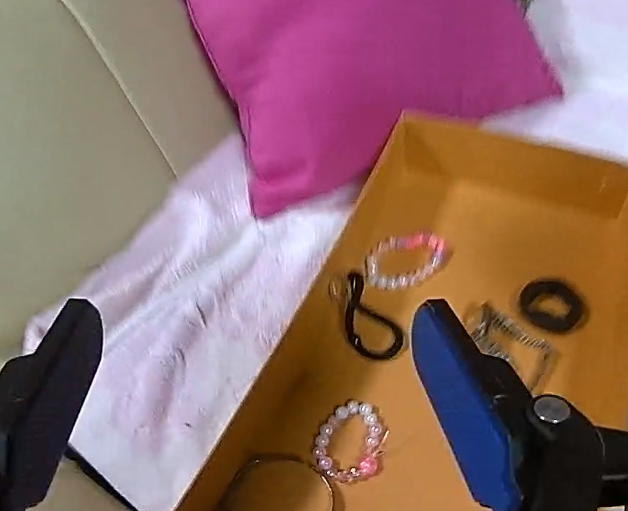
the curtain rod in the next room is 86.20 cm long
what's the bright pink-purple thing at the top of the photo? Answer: a pillow
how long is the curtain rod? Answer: 86.20 cm
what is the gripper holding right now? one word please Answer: nothing
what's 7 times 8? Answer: 56
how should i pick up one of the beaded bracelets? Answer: gently, without stretching it
Verify: the surface at [235, 172] has smaller depth from the camera than the magenta pillow @ [329, 2]. Return a boolean. Answer: false
how far away is the surface at [507, 251] from the camera in this shot
(in cm) Answer: 37.3
